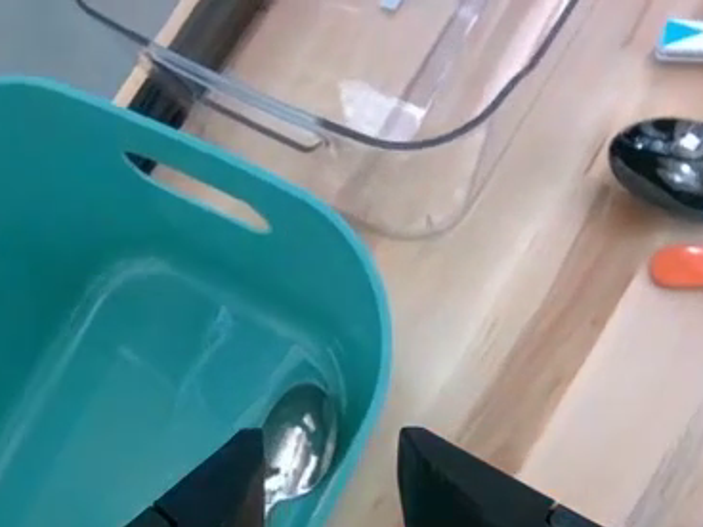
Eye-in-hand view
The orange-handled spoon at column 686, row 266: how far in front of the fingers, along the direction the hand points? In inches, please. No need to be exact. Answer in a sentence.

The orange-handled spoon lies ahead of the gripper tips, along the gripper axis, by 6 in.

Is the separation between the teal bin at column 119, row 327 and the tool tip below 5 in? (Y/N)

N

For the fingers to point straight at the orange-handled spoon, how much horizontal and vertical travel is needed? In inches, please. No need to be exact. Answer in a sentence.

The in-plane displacement between the gripper axis and the orange-handled spoon amounts to 6 in right and 0 in up.

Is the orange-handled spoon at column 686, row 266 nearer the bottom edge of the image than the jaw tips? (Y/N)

N.

